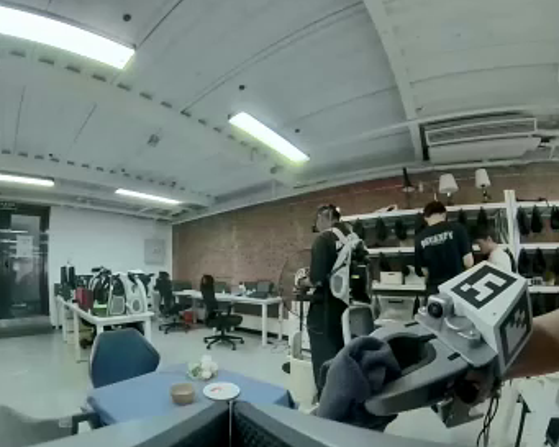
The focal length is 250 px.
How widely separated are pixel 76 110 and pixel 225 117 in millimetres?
1707

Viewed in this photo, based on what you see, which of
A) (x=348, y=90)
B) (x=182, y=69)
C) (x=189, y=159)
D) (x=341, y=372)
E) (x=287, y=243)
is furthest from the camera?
(x=287, y=243)

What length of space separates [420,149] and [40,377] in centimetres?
567.3

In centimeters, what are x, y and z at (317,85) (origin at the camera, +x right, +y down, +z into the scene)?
(41.0, -140.9, 252.0)

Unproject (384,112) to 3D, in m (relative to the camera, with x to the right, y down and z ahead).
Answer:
(1.256, -1.345, 2.936)

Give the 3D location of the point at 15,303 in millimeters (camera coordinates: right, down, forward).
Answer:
(-5296, 1346, 3121)

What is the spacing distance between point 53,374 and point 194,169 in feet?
12.454

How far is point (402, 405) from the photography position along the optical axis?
16.9cm

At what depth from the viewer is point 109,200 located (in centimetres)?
496.8

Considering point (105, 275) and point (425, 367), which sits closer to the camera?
point (425, 367)

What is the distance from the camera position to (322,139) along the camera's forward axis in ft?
11.778

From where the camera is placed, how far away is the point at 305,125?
3.222m

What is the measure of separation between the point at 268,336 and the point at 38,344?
4.219 metres

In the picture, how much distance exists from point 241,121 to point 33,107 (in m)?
2.266

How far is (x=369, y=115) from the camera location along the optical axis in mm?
3025

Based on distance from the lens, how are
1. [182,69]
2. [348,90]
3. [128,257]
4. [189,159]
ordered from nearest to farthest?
1. [182,69]
2. [348,90]
3. [189,159]
4. [128,257]

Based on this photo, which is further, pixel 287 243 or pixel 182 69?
pixel 287 243

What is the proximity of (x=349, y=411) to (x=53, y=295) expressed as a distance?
242.71 inches

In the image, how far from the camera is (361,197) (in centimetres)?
414.7

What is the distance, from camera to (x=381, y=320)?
9.734 feet

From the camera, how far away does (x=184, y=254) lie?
6.024 m

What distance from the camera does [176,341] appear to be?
372.6 cm

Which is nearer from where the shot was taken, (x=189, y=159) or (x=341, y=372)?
(x=341, y=372)
